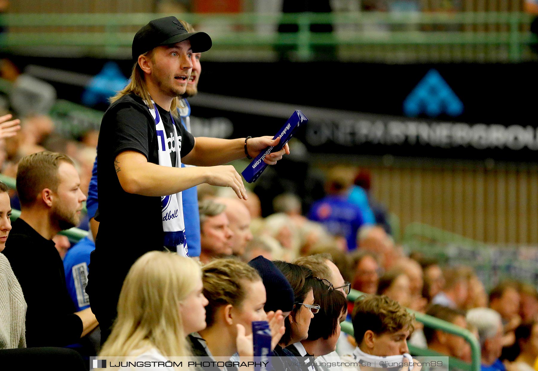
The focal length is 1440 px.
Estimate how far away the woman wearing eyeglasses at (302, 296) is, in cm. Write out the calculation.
Edges: (288, 262), (291, 355)
Actual size: about 38.7 cm
Size in pixels = sqrt((291 - 288)^2 + (355 - 262)^2) = 93 px
Depth = focal length * actual size / size in pixels = 1440 * 38.7 / 93 = 599.2 cm
